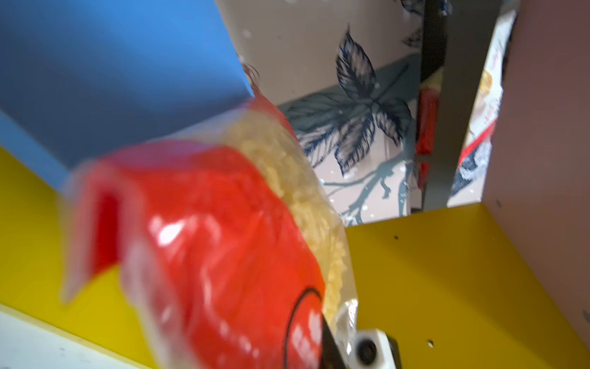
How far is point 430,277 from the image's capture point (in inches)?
11.96

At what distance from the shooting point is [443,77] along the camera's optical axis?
9.93 inches

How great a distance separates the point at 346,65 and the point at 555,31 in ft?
0.864

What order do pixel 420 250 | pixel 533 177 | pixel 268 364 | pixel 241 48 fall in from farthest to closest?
pixel 241 48 → pixel 420 250 → pixel 533 177 → pixel 268 364

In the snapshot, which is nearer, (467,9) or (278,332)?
(278,332)

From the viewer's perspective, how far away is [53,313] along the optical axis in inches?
6.51

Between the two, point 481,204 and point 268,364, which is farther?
point 481,204

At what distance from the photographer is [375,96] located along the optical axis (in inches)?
18.09

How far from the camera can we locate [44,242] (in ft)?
0.550

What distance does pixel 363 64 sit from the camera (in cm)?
41.2

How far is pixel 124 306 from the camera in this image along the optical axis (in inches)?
8.36

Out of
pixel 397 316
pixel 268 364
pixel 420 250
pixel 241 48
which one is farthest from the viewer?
pixel 241 48

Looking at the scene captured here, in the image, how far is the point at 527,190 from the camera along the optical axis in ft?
0.833

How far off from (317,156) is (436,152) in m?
0.278

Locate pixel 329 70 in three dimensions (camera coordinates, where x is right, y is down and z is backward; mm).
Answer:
(60, -186, -416)

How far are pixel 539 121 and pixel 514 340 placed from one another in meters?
0.199

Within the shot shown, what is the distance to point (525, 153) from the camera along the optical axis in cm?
24.4

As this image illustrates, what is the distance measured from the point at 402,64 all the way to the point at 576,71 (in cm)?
26.5

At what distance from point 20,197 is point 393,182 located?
673 millimetres

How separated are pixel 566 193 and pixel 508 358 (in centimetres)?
15.4

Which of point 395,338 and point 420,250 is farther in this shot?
point 420,250

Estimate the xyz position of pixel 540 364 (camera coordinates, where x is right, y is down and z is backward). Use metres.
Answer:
(0.226, 0.155, -0.224)

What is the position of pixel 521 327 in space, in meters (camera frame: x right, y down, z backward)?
(0.228, 0.135, -0.245)
